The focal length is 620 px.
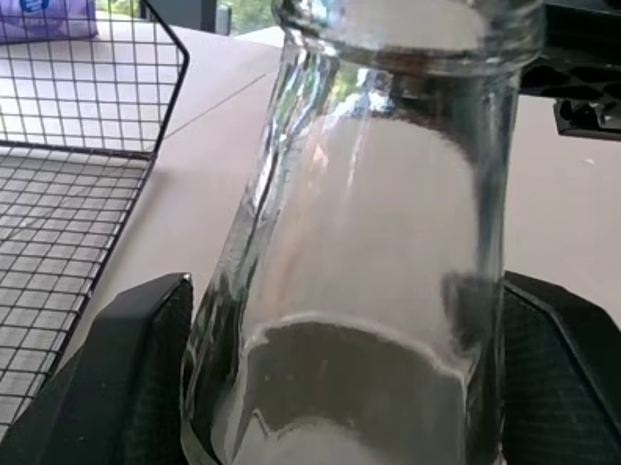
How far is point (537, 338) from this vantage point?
7.9 cm

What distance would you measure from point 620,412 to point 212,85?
476 mm

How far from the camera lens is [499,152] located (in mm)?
76

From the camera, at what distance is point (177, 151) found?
0.395m

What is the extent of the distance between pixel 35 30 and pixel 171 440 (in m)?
0.588

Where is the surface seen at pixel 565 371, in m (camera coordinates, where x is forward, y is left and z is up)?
(0.072, -0.029, -0.016)

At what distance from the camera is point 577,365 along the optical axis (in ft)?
0.231

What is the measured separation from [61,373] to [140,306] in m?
0.015

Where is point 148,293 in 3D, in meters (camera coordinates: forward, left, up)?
(0.085, 0.022, -0.009)

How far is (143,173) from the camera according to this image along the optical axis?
0.369 meters

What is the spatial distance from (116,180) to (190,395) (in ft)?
0.982

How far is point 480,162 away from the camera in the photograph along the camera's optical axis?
0.244 feet

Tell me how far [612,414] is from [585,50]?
0.087 m

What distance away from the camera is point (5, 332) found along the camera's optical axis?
24.1 centimetres

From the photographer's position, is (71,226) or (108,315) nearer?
(108,315)

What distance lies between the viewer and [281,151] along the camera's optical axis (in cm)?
7.7

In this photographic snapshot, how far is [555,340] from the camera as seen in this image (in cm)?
7.5

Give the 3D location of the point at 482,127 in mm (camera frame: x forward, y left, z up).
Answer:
(74, -20, 12)

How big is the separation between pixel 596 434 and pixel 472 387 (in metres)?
0.015
